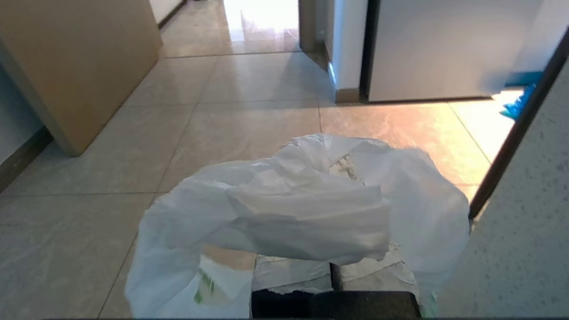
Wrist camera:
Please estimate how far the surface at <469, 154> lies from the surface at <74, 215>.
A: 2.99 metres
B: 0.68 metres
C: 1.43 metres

C

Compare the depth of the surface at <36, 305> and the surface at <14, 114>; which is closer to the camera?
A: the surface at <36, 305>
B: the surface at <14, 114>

A

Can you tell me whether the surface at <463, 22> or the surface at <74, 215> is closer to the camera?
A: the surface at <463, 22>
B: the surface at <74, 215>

B

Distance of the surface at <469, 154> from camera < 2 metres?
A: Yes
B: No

A

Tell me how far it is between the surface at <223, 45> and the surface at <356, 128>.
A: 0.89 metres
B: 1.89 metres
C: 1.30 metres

C

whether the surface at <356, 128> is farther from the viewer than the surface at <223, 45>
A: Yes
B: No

B

